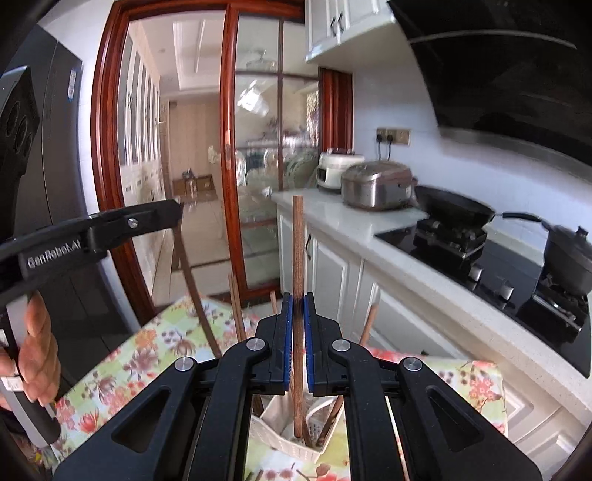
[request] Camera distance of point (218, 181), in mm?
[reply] around 2362 millimetres
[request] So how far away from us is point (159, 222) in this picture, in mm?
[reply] around 123 millimetres
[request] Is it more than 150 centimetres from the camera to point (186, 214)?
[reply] yes
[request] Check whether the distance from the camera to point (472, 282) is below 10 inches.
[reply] no
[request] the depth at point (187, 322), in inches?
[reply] around 18.8 inches
